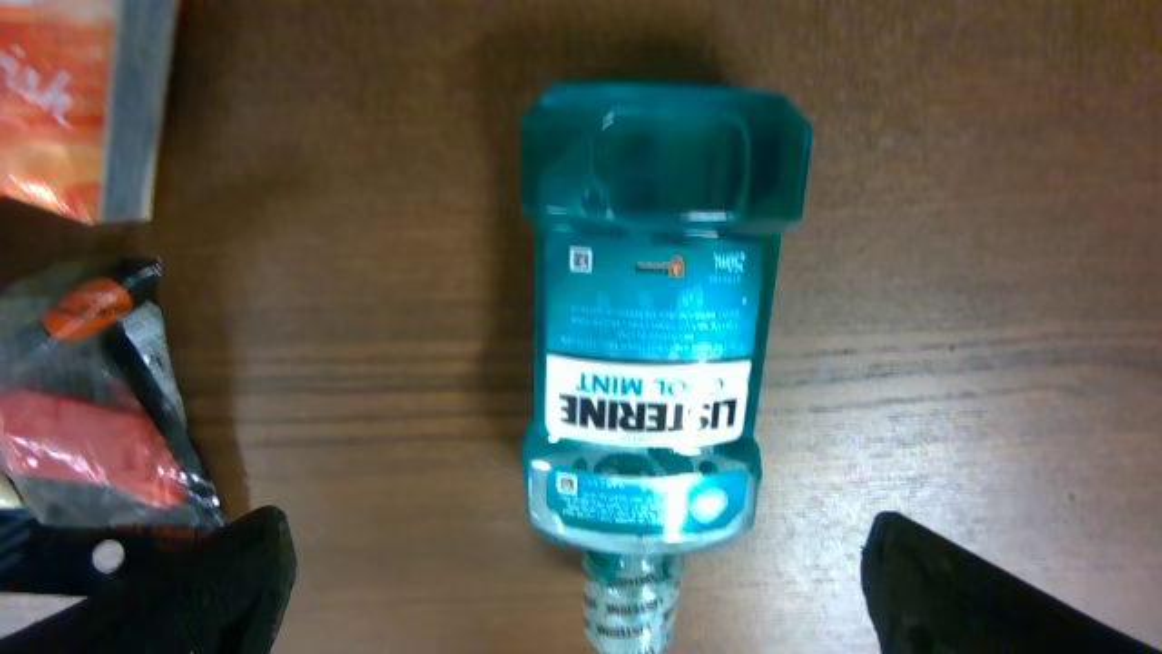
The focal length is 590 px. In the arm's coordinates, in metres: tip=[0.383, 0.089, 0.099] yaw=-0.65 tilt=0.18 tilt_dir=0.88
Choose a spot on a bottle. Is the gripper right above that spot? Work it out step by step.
Bottle: pixel (663, 184)
Going straight down, the gripper lands at: (574, 387)
Gap right in the picture ≈ 0.022 m
Gap up in the picture ≈ 0.055 m
Picture right, in the arm's axes = (cos(yaw), sin(yaw)) = (cos(-0.65), sin(-0.65)) = (0.796, -0.605)
Picture up, in the arm's axes = (-sin(yaw), cos(yaw)) = (0.605, 0.796)
Move = gap right · picture right + gap up · picture up = 0.022 · (0.796, -0.605) + 0.055 · (0.605, 0.796) = (0.051, 0.030) m
Target = tip + move = (0.383, 0.089) + (0.051, 0.030) = (0.434, 0.119) m
Length of the move = √(0.051² + 0.030²) = 0.059 m
Lined up (within 0.02 m)? 0.059 ≥ 0.02, so no
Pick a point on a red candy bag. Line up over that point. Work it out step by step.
Red candy bag: pixel (86, 48)
Going straight down, the gripper lands at: (574, 387)
Gap right in the picture ≈ -0.123 m
Gap up in the picture ≈ 0.089 m
Picture right, in the arm's axes = (cos(yaw), sin(yaw)) = (cos(-0.65), sin(-0.65)) = (0.796, -0.605)
Picture up, in the arm's axes = (-sin(yaw), cos(yaw)) = (0.605, 0.796)
Move = gap right · picture right + gap up · picture up = -0.123 · (0.796, -0.605) + 0.089 · (0.605, 0.796) = (-0.044, 0.145) m
Target = tip + move = (0.383, 0.089) + (-0.044, 0.145) = (0.339, 0.234) m
Length of the move = √((-0.044)² + 0.145²) = 0.152 m
Lined up before moving (within 0.02 m)? 0.152 ≥ 0.02, so no
